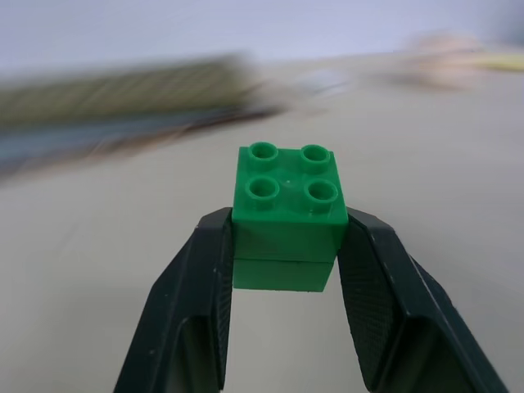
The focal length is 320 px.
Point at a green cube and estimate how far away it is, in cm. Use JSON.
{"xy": [290, 214], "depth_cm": 8.7}
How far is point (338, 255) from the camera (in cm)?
9.5
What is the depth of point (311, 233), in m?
0.088
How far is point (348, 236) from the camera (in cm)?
8.7
